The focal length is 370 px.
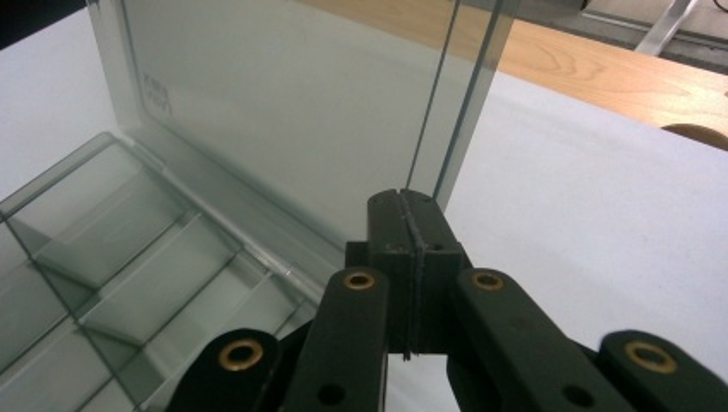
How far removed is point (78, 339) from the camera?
0.486 ft

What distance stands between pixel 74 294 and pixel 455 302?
0.19 metres

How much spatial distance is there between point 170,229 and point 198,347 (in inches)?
3.32

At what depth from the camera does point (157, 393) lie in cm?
11.5

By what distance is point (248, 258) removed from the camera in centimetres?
20.0

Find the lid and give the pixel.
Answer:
[284,112]

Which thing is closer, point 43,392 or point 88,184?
point 43,392

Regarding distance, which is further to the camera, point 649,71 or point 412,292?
point 649,71

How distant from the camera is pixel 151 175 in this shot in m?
0.19

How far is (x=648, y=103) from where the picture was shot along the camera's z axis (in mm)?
257

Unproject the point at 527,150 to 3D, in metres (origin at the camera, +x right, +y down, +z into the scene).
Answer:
(0.098, -0.033, 0.221)

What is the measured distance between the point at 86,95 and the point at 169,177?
0.624 feet

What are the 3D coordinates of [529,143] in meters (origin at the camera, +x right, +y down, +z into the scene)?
(0.100, -0.037, 0.224)

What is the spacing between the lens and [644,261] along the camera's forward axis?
176 mm

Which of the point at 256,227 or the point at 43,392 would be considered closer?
the point at 43,392

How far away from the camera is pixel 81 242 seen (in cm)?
18.1

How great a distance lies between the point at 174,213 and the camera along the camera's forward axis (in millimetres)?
216

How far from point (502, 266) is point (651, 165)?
0.11 metres
